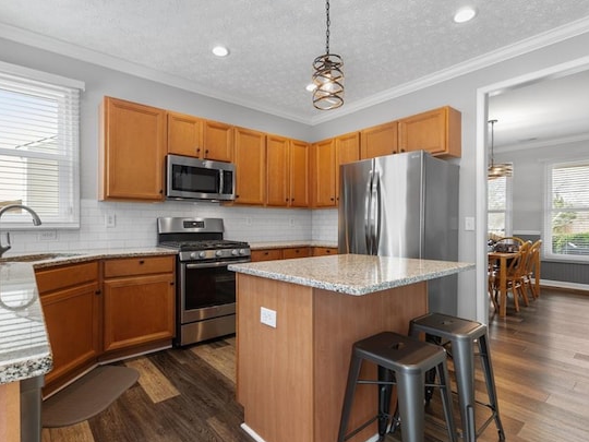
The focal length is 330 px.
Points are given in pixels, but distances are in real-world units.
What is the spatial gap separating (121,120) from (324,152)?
2474 mm

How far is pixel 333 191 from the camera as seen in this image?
4.32 metres

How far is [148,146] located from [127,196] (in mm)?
529

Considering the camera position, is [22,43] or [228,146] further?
[228,146]

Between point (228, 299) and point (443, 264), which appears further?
point (228, 299)

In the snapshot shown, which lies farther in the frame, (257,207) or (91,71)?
(257,207)

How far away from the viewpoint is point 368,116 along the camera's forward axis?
13.8 ft

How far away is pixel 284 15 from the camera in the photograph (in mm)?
2509

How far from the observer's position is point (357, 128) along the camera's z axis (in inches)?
171

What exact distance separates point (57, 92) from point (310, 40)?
7.45 feet

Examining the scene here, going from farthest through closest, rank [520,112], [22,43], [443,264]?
[520,112]
[22,43]
[443,264]

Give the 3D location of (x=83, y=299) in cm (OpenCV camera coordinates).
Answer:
(-158, 59, 243)

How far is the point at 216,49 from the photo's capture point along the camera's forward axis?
2973 millimetres

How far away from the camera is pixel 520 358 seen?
2.85 metres

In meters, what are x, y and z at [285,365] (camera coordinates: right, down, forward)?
(-0.05, 0.69, 1.57)

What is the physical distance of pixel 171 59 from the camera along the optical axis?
3175mm

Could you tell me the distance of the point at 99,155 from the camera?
3066 mm

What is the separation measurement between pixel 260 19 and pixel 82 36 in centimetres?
156

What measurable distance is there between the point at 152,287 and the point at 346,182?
84.1 inches

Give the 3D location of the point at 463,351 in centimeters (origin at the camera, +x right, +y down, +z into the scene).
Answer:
(78, 61, 156)

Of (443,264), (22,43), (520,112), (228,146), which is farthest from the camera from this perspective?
(520,112)

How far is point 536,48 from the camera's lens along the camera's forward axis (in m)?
2.88

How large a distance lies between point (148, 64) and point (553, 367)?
449cm
